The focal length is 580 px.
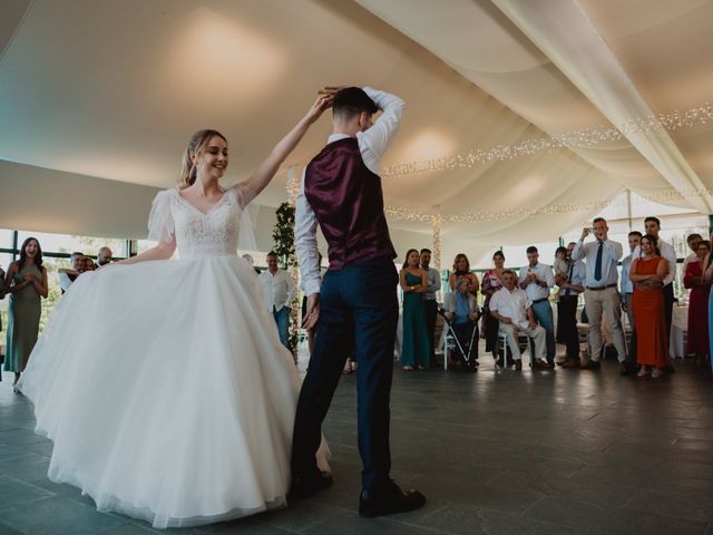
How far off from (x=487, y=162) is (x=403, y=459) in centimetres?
1045

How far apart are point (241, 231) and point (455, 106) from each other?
796cm

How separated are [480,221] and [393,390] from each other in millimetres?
11277

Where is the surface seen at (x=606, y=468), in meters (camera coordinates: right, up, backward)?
(1.01, -0.81, -2.33)

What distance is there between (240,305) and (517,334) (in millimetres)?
5576

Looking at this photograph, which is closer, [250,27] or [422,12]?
[422,12]

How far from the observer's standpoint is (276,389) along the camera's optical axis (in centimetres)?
209

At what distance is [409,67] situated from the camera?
8.33 metres

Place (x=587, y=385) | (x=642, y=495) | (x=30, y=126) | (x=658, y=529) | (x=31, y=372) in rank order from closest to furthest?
(x=658, y=529) → (x=642, y=495) → (x=31, y=372) → (x=587, y=385) → (x=30, y=126)

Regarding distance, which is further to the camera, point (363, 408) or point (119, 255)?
point (119, 255)

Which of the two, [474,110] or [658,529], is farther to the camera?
[474,110]

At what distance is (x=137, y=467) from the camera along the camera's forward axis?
1.85 m

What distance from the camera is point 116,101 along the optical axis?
23.4 feet

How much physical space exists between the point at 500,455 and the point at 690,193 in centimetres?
1329

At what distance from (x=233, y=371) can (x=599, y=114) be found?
8.25 meters

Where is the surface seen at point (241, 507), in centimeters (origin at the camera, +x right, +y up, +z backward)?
(-35, -73, -176)

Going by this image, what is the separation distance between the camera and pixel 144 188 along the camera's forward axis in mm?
10977

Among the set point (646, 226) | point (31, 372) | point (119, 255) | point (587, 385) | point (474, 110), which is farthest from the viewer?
point (119, 255)

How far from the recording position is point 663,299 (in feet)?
18.5

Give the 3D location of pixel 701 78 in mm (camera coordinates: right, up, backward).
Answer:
(3934, 2155, -6598)

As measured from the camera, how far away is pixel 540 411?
376 cm

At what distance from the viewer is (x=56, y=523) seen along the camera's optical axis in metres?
1.87

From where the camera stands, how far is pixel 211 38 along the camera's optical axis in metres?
6.58
